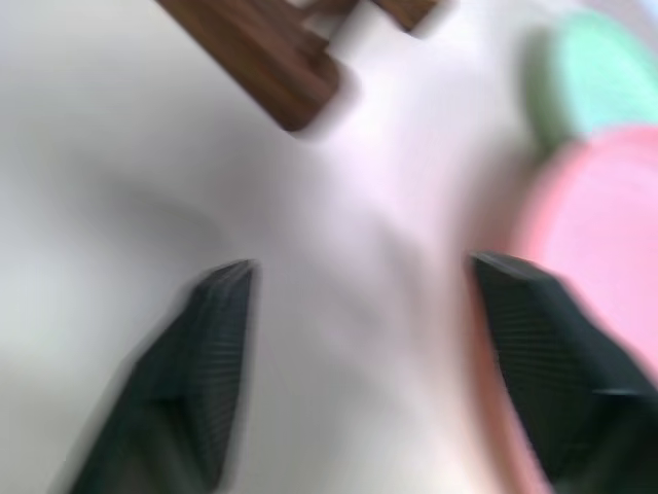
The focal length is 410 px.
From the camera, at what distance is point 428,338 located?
146mm

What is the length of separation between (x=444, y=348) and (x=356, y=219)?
57 millimetres

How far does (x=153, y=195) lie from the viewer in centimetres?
11.3

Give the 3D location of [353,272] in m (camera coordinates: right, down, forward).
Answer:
(0.010, 0.009, 0.139)

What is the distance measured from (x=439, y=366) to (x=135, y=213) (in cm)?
11.1

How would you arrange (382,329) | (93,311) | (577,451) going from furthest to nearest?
(382,329), (93,311), (577,451)

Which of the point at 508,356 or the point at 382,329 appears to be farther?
the point at 382,329

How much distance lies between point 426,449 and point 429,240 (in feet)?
0.250

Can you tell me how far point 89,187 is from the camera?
4.13 inches

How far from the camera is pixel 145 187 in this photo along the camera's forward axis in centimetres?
11.2

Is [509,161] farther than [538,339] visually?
Yes

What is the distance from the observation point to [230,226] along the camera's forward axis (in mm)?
120

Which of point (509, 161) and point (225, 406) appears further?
point (509, 161)

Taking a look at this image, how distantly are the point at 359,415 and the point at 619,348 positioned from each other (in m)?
0.076

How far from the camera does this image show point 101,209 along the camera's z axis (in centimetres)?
10.5

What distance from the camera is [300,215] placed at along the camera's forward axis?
134mm

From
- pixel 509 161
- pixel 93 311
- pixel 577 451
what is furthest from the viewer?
pixel 509 161

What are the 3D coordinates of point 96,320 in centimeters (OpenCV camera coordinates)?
(-5.3, 1.7, 9.4)

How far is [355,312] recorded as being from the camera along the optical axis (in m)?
0.133

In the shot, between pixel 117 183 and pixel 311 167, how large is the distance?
0.202ft

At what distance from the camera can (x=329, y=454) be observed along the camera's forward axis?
0.110 meters

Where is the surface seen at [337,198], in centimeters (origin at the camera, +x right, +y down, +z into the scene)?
(0.5, -1.7, 14.6)
